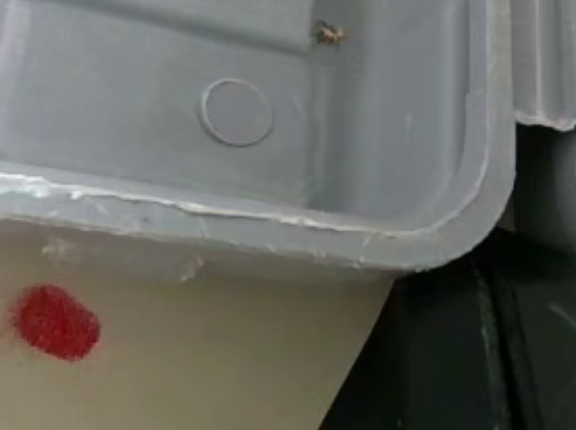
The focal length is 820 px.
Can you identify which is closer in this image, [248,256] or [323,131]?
[248,256]

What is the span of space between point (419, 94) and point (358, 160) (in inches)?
0.40

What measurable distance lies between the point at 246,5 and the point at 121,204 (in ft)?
0.122

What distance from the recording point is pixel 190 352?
84mm

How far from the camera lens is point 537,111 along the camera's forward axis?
80 millimetres

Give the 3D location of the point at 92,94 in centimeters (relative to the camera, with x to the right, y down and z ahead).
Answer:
(-1.9, -1.2, 8.6)

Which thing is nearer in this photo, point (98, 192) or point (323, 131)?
point (98, 192)

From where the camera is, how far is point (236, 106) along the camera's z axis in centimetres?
9.0

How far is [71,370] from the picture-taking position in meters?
0.082

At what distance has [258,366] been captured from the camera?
0.277 feet

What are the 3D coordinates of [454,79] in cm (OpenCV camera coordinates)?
(1.7, -1.3, 8.0)

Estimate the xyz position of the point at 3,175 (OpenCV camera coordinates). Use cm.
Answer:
(-2.1, -0.3, 6.5)

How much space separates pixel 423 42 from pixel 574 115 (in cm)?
1.8

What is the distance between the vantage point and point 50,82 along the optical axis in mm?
85

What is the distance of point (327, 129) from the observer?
0.302 ft

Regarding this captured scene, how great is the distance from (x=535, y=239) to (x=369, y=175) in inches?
0.75

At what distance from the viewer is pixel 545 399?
0.063 meters

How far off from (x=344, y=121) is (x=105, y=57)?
2.6 centimetres

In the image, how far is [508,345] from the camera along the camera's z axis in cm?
7.0

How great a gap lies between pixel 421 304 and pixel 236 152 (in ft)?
0.086
